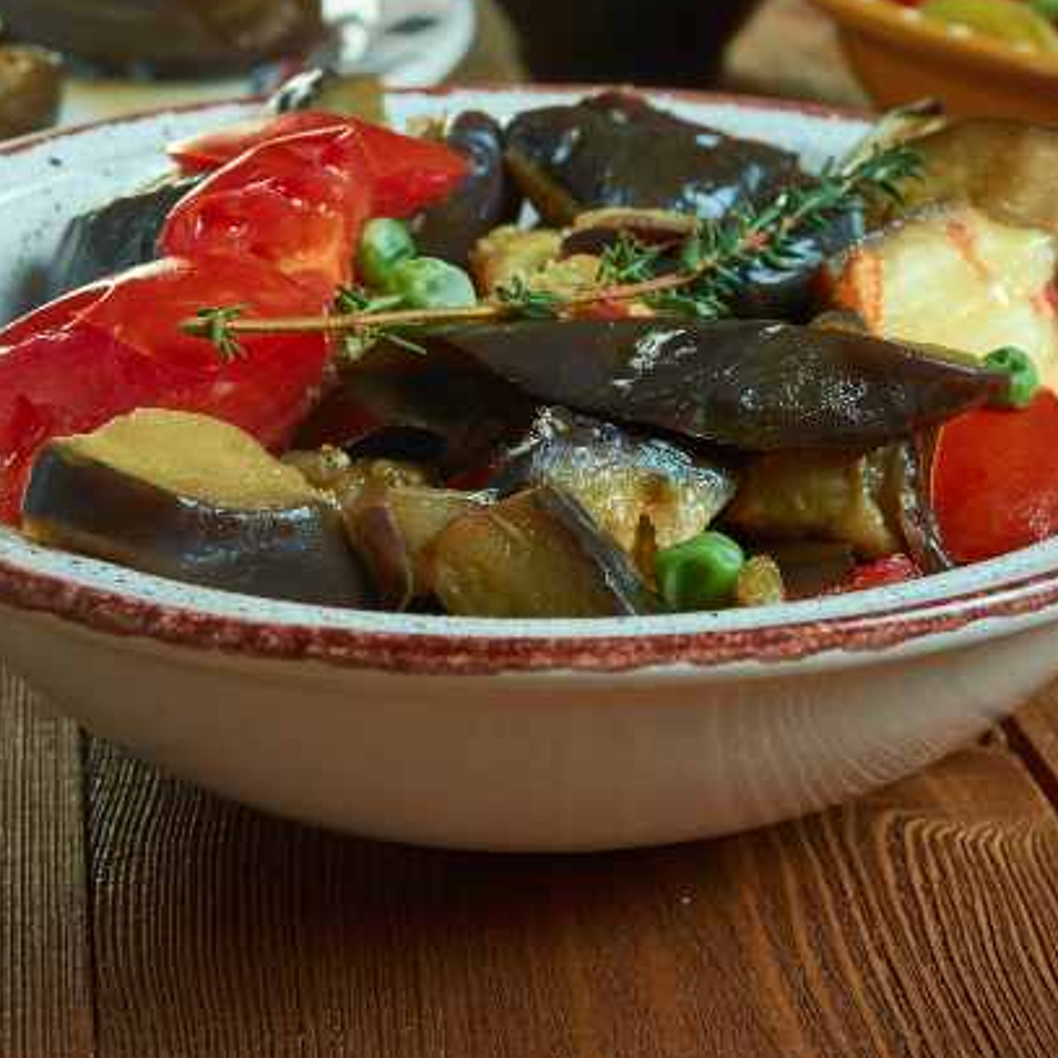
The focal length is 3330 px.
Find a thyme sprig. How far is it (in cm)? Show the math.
Position in the image: (617, 279)
Opposite edges: (185, 331), (918, 170)
Size in pixels = √((918 − 185)² + (331 − 170)²) = 750 px
Actual size ≈ 9.4 cm
Depth = focal length × actual size / size in pixels = 3330 × 9.4 / 750 = 41.7 cm
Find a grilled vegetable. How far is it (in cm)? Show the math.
Position in the image: (731, 375)
Opposite edges: (419, 360), (996, 396)
Size in pixels = √((996 − 419)² + (396 − 360)²) = 578 px
Actual size ≈ 6.7 cm
Depth = focal length × actual size / size in pixels = 3330 × 6.7 / 578 = 38.6 cm
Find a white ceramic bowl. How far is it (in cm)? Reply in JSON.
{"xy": [492, 674], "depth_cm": 33.8}
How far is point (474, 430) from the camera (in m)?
0.397
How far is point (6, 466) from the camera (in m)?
0.393
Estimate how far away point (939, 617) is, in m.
0.348
